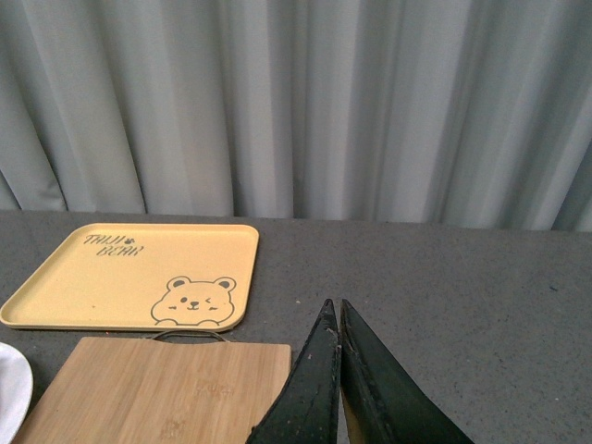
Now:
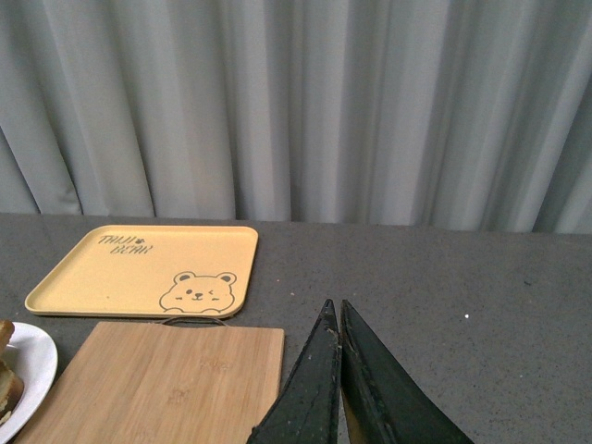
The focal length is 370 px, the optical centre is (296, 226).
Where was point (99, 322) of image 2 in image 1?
[83, 337]
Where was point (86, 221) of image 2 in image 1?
[71, 218]
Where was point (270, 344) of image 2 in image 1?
[276, 363]
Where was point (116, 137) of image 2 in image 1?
[101, 127]
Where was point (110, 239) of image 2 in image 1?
[97, 238]
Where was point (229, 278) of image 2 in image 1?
[228, 284]
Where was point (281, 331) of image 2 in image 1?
[288, 347]
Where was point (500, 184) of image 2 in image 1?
[520, 179]
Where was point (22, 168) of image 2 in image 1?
out of view
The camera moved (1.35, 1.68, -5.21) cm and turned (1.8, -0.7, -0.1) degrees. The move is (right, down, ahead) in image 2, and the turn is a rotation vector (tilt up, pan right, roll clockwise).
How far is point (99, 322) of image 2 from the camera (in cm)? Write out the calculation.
In image 1: (83, 337)
Lens distortion: small
Without the rotation = (83, 337) rotated by (-1.8, 0.7, 0.1) degrees = (87, 349)
Parallax in y = 349 - 322 = 27 px
Pixels from centre = 349 - 226 = 123 px
Depth = (focal length * move down - pixels from centre * move ahead) / parallax = (370 * 1.68 - 123 * (-5.21)) / 27 = (621.6 - (-640.83)) / 27 = 1262.43 / 27 = 46.8 cm
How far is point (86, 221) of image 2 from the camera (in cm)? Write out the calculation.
In image 1: (71, 218)
Lens distortion: small
Without the rotation = (71, 218) rotated by (-1.8, 0.7, 0.1) degrees = (77, 229)
Parallax in x = 77 - 86 = -9 px, too small to triangulate
Depth by eye ≈ 71.3 cm
